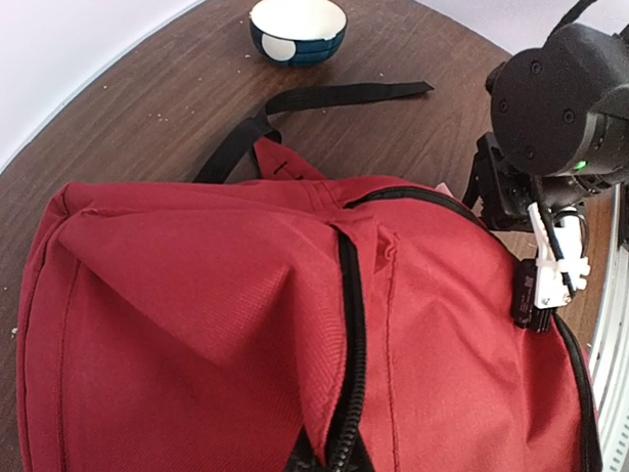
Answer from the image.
Which has the larger distance to the camera, pixel (118, 359) or the black strap at pixel (327, 96)?
black strap at pixel (327, 96)

Which has the larger distance to the camera, pixel (110, 19) or pixel (435, 442)?
pixel (110, 19)

Which has the larger distance to the camera, pixel (503, 247) or pixel (120, 388)?
pixel (503, 247)

What's the length of the vector from pixel (120, 388) to the black strap at pixel (327, 96)? Measure in inches.
13.5

If I'm looking through this camera, how far away is pixel (60, 342)? Measure in inches.
6.3

Pixel (492, 453) is how far from the camera? Measure in inches.
6.2

How far off is pixel (110, 19) from pixel (118, 359)? Measure in inches.
17.3

I'm wondering how far pixel (503, 247) is from pixel (60, 342). Measure in inches.
11.9

